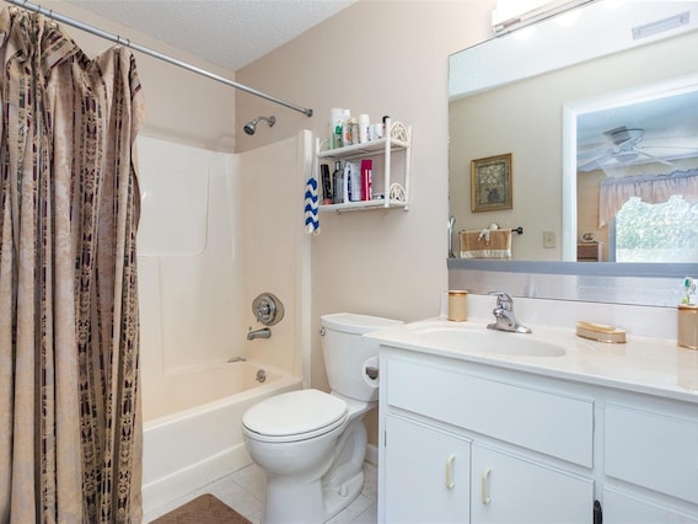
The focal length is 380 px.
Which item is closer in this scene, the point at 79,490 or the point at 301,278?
the point at 79,490

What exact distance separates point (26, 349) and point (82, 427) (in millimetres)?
381

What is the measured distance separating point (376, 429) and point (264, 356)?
2.86 feet

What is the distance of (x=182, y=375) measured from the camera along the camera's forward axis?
230 cm

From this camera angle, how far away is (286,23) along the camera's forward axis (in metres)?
2.19

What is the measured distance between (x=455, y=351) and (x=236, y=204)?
76.3 inches

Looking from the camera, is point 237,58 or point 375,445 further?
point 237,58

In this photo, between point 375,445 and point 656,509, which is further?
point 375,445

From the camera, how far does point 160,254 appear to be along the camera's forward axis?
228 centimetres

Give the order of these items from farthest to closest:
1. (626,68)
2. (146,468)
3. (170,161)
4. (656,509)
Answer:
(170,161) → (146,468) → (626,68) → (656,509)

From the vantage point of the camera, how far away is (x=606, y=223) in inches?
50.4

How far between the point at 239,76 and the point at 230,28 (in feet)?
1.77

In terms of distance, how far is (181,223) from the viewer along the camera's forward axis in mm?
2377

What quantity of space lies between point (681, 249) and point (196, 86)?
275 cm

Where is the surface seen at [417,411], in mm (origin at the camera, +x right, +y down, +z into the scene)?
(215, 471, 1198)

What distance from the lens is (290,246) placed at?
225 cm

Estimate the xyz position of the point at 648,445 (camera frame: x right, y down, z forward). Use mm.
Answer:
(642, 394, 813)

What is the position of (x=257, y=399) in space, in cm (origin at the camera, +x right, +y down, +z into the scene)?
(-48, 71, 198)

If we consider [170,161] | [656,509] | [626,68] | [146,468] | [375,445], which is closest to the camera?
[656,509]

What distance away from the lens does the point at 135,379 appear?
142cm

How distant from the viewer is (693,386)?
0.78 meters

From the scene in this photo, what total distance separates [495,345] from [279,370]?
1364 millimetres

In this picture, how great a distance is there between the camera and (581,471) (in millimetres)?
897
